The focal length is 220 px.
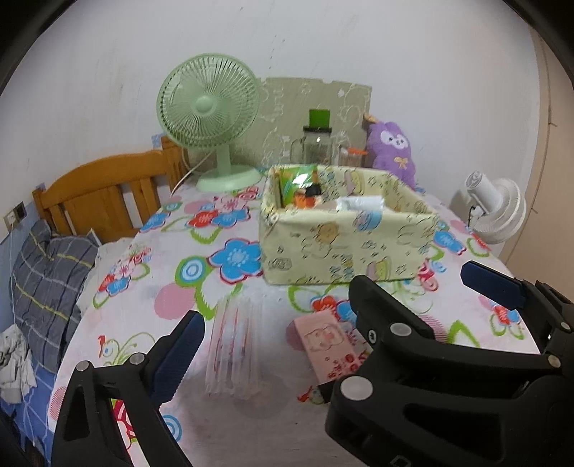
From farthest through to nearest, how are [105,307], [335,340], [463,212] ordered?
[463,212], [105,307], [335,340]

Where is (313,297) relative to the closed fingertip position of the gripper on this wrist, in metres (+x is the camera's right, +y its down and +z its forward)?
(0.027, 0.016, 0.110)

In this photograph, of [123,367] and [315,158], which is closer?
[123,367]

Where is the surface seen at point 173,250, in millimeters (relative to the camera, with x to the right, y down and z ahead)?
(-178, -1, 307)

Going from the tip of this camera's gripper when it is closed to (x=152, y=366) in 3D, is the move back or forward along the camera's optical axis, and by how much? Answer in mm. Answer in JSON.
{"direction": "back", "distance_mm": 65}

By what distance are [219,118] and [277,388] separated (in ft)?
1.432

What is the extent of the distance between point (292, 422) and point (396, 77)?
81.4 cm

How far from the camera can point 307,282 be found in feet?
0.811

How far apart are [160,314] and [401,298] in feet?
0.924

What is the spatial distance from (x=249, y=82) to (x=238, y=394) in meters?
0.482

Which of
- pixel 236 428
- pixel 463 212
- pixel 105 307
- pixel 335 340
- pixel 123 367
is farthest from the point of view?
pixel 463 212

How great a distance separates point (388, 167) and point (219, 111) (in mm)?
432

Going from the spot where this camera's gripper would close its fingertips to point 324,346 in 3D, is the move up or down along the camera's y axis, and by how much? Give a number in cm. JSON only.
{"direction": "down", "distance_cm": 5.0}

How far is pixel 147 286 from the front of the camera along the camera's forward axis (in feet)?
0.806

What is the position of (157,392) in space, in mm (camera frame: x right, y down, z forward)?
(-51, 55, 61)

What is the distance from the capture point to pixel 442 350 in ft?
0.161

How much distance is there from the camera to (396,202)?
0.285 m

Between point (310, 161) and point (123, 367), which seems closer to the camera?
point (123, 367)

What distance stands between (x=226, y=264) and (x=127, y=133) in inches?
25.12

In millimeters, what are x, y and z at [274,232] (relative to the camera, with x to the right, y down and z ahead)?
(-13, -17, 200)

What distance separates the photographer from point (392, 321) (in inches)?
2.86

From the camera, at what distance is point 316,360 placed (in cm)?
17.2

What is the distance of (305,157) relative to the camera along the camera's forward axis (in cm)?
49.8

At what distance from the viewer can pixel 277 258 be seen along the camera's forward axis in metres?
0.220

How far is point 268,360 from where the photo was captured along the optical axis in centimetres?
18.1

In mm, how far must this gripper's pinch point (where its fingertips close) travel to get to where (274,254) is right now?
93

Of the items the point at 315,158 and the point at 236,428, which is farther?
the point at 315,158
